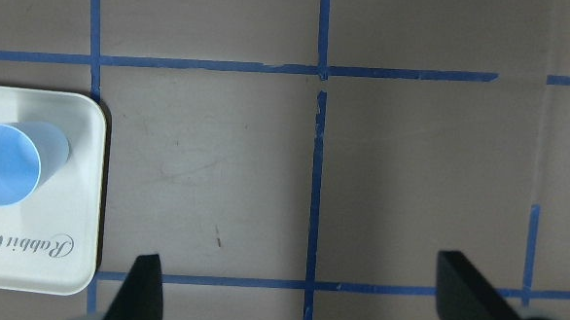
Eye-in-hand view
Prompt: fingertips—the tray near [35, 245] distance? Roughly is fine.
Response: 44 cm

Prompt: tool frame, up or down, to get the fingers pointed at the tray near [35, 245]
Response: down

